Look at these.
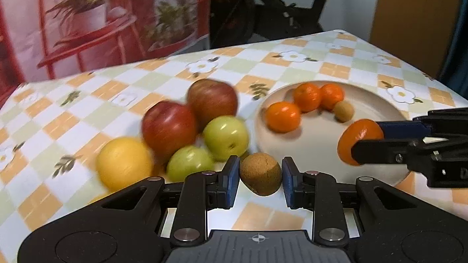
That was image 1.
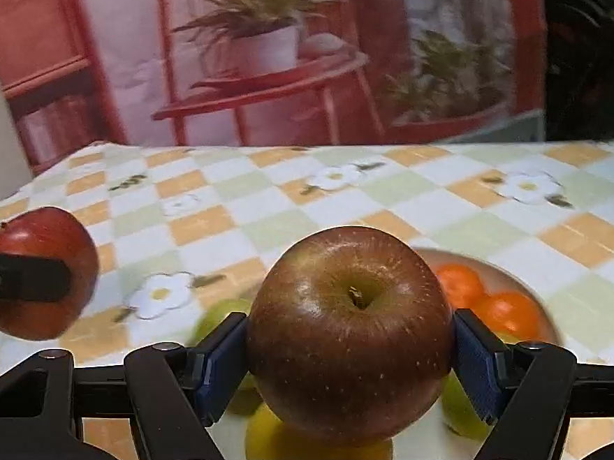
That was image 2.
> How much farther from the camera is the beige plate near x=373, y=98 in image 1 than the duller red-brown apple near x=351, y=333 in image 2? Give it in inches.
8.3
